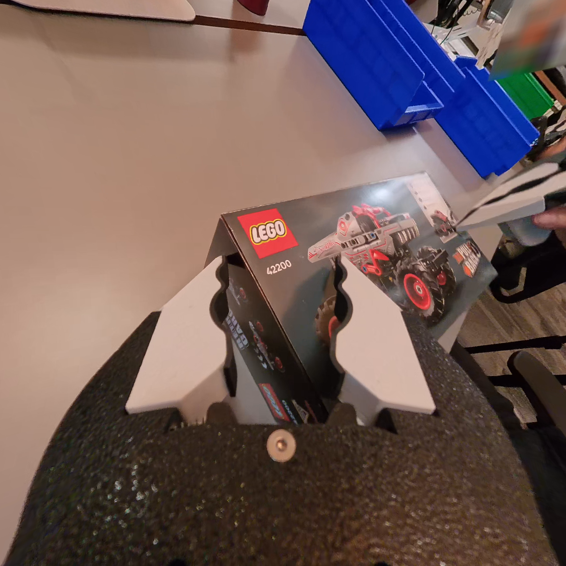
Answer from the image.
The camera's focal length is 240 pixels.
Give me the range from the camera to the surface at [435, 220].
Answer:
24.1 cm
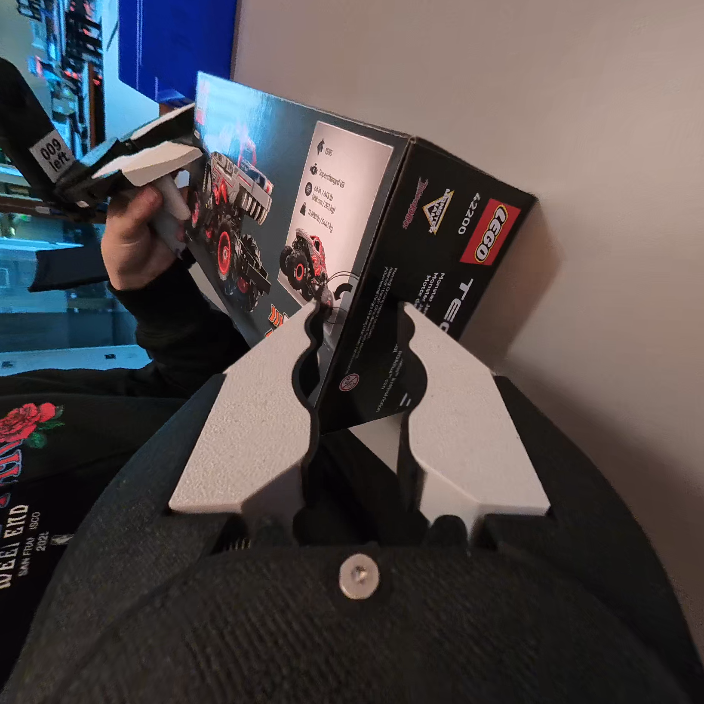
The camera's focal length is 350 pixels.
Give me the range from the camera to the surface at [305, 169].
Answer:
15.3 cm
